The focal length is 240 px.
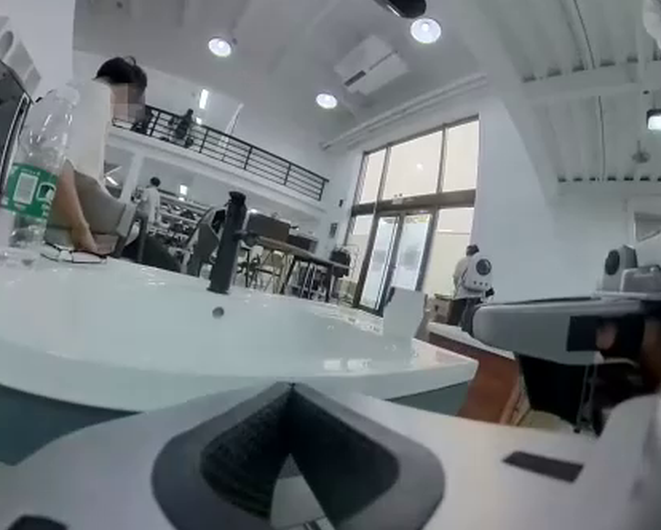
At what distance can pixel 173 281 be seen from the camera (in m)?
0.36

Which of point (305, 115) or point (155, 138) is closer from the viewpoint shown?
point (155, 138)

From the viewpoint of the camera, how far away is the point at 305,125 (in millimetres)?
6331

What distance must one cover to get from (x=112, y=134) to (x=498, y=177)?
7363 millimetres

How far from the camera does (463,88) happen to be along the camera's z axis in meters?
3.88

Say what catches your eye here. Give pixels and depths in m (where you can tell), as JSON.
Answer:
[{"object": "clear water bottle", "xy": [34, 179]}, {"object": "black faucet", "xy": [232, 243], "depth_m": 0.424}, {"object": "basin", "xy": [178, 320]}]

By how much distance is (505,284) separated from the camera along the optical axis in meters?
3.12

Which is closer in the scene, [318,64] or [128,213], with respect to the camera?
[128,213]

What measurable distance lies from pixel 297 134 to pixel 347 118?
58.24 inches

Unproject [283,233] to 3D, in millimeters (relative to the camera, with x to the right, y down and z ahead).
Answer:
(-206, -139, 1041)

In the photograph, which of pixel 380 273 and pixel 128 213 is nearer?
pixel 128 213

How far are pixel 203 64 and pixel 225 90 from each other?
33.24 inches

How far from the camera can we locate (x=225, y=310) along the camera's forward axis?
29.1 centimetres

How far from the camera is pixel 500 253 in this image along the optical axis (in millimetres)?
3284

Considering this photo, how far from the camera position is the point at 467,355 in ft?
2.77

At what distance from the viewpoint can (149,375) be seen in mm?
101

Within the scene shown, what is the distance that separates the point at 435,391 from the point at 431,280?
4413 millimetres

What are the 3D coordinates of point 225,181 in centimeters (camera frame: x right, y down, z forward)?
(-248.9, -207.7, 529.4)
